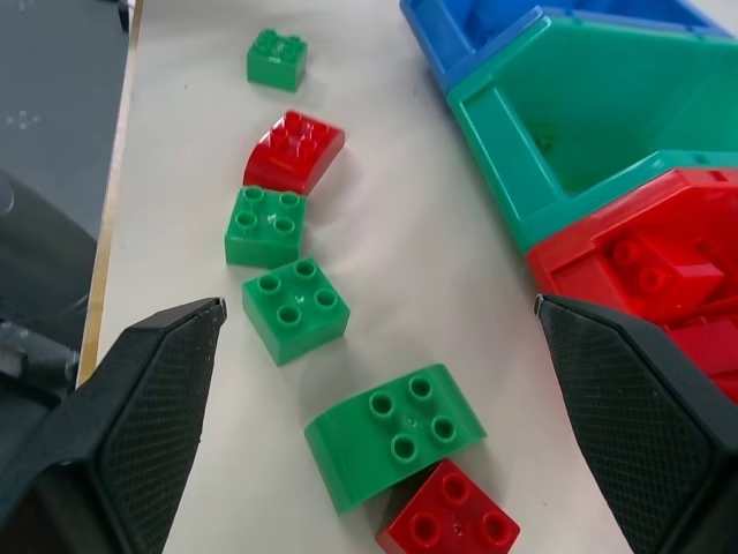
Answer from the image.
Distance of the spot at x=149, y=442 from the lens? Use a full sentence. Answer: The spot at x=149, y=442 lies at roughly 0.064 m from the camera.
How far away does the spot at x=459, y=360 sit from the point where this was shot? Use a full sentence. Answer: Measured from the camera, the spot at x=459, y=360 is 0.196 m away.
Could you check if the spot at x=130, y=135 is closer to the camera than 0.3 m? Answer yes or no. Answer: yes
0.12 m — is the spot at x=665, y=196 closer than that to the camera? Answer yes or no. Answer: no
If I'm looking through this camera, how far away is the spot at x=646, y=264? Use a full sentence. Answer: In camera coordinates, the spot at x=646, y=264 has a depth of 0.176 m.
